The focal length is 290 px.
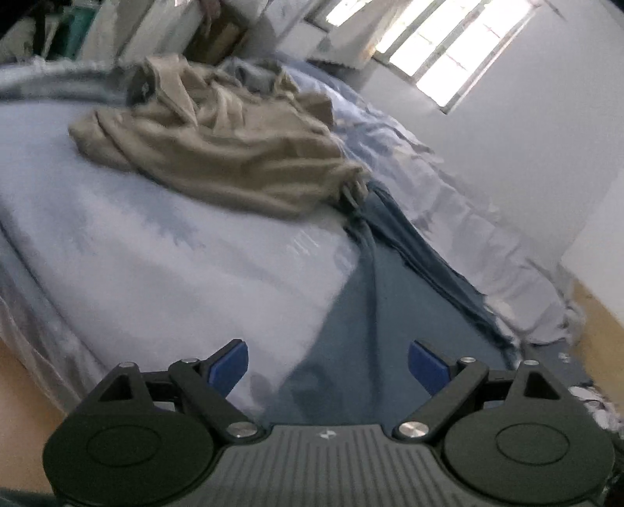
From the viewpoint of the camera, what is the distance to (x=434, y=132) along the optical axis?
1298 mm

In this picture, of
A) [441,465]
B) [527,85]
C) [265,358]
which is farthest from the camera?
[527,85]

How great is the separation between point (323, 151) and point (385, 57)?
1.33 meters

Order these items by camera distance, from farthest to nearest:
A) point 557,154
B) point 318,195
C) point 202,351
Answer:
point 557,154
point 318,195
point 202,351

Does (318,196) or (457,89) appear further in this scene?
(457,89)

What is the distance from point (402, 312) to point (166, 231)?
0.940ft

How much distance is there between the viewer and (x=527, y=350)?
2.188ft

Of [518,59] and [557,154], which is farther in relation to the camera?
[557,154]

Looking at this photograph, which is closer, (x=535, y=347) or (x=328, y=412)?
(x=328, y=412)

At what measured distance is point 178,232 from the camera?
0.692 ft

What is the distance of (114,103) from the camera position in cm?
27.8

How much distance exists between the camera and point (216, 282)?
203 mm

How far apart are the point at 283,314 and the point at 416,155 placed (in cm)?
98.8

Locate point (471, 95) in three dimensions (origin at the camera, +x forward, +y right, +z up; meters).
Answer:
(1.174, 0.753, 0.928)

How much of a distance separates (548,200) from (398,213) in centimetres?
144.4

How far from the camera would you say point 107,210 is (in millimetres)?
173

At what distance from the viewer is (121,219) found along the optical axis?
17.8 cm

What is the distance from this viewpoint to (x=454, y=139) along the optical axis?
4.247ft

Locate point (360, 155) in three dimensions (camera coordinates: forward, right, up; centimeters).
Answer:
(90.6, 11.2, 39.2)

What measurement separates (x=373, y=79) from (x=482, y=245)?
3.200ft

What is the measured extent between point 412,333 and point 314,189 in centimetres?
21.5

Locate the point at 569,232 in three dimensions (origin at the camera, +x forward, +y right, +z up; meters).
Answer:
(1.362, 1.536, 0.263)

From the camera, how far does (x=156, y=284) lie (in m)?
0.17
